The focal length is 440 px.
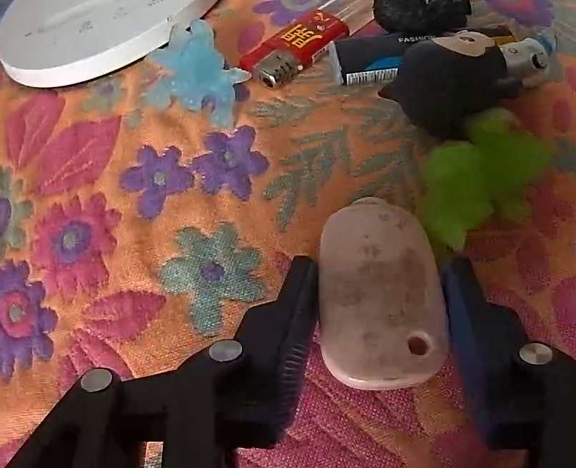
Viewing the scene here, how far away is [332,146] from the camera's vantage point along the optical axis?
0.153m

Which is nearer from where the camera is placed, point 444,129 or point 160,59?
point 444,129

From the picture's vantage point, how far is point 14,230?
154mm

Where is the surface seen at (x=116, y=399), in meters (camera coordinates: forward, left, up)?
(0.076, 0.034, -0.032)

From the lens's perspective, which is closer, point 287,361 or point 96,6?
point 287,361

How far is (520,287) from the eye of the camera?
0.119m

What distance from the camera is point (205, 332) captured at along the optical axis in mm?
128

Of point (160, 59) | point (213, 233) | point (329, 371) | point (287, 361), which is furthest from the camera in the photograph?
point (160, 59)

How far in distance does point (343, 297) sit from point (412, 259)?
21 millimetres

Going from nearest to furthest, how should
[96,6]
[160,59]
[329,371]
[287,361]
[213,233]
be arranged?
1. [287,361]
2. [329,371]
3. [213,233]
4. [160,59]
5. [96,6]

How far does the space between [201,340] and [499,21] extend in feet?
0.630

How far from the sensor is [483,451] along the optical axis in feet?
0.327

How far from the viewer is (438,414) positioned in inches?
4.22

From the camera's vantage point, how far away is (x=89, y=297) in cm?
13.7

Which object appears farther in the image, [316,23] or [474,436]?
[316,23]

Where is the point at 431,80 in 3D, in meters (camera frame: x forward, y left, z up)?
(0.125, -0.044, 0.047)

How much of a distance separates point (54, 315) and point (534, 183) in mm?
173

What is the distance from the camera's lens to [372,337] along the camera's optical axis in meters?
0.105

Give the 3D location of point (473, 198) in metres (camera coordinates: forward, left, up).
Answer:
(0.122, -0.055, 0.010)

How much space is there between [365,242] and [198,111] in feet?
0.302

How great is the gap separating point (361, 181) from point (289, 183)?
2.4cm

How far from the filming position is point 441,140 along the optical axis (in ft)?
0.470

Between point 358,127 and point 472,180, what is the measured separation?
51 mm
